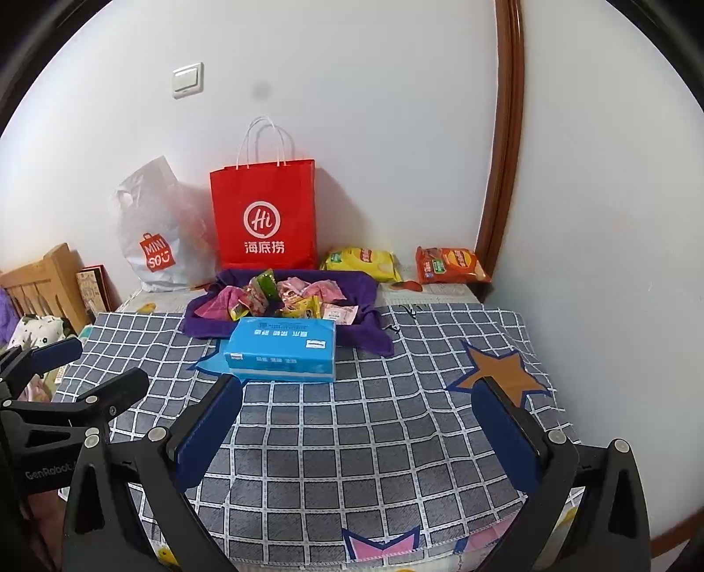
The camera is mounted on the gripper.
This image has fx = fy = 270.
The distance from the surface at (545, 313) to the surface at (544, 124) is 42.8 cm.
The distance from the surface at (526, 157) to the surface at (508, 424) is 67.6 cm.
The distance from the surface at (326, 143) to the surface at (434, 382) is 54.7 cm.
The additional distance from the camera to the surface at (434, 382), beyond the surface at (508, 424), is 30.7 cm.
